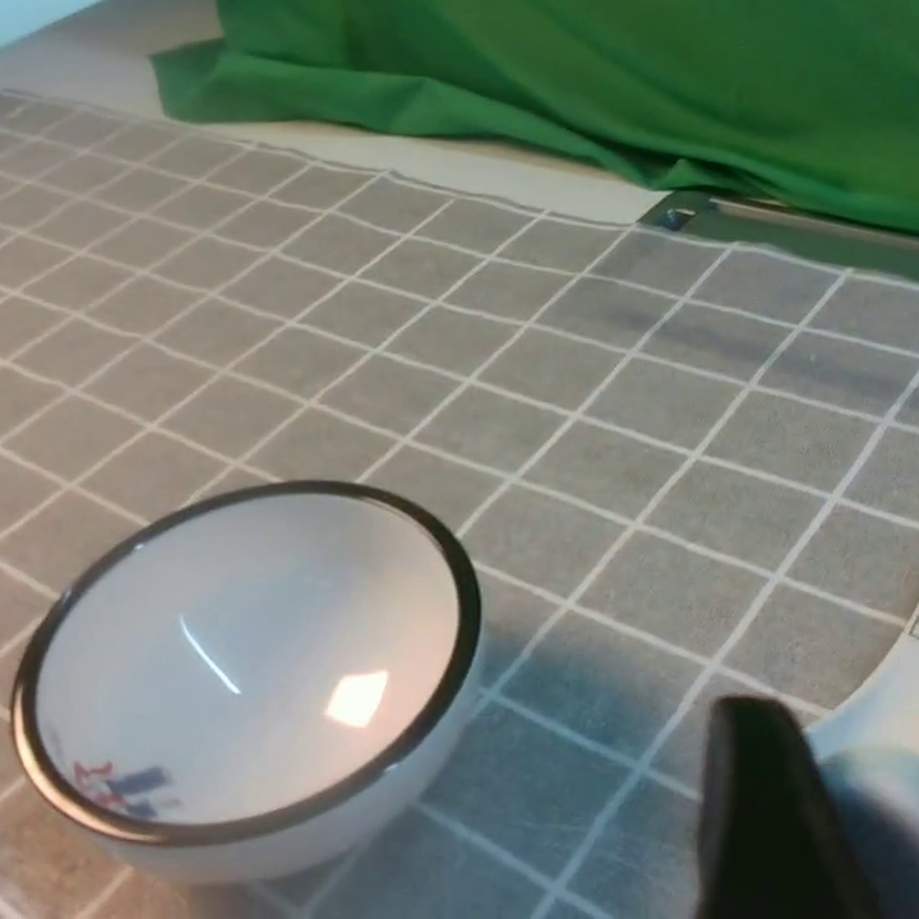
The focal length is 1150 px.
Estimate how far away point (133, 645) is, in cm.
30.3
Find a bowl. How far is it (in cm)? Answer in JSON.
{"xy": [252, 668], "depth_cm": 31.0}
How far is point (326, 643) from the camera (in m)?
0.312
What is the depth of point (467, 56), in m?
0.576
